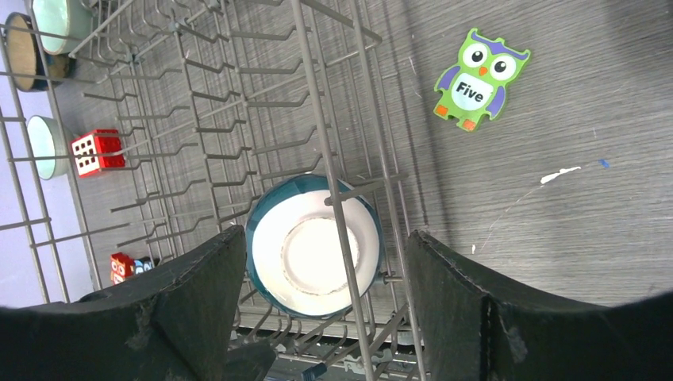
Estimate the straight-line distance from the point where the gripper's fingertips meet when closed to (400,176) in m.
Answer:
0.177

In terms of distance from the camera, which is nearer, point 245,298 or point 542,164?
point 542,164

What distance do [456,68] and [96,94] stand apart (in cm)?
59.6

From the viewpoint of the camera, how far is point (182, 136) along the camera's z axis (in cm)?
48.2

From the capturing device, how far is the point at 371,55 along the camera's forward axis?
322 mm

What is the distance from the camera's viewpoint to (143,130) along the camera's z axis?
526 millimetres

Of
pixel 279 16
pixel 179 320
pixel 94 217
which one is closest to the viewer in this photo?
pixel 179 320

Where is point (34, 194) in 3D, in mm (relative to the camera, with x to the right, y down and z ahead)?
(-615, 0, 701)

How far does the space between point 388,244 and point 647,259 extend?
0.642 ft

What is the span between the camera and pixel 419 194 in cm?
32.0

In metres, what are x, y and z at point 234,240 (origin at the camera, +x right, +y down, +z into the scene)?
(-0.037, 0.017, 0.130)

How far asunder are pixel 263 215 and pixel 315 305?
0.074m

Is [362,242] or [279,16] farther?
[279,16]

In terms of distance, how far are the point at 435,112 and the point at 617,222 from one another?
15.5 cm

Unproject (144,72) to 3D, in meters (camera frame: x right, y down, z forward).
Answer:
(-0.278, -0.181, 0.503)

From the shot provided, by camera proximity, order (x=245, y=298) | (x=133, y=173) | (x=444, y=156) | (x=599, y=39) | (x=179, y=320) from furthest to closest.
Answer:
(x=133, y=173) > (x=245, y=298) > (x=444, y=156) > (x=599, y=39) > (x=179, y=320)

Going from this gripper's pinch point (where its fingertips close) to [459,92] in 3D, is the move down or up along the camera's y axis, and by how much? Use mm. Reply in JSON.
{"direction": "up", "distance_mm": 99}

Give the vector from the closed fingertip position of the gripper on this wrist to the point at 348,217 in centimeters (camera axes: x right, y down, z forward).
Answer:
(1.5, -0.2, 9.8)

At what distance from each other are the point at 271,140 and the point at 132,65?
9.57 inches

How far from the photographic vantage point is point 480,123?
0.279m

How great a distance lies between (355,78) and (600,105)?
0.653 feet

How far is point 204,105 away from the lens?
45.0cm

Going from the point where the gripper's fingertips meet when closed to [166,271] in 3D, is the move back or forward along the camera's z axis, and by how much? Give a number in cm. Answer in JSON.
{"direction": "back", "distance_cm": 5.6}

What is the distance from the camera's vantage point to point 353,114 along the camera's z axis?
34.2 centimetres

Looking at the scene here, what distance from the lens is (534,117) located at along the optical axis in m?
0.263

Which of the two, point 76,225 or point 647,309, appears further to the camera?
point 76,225

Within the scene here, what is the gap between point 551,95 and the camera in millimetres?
255
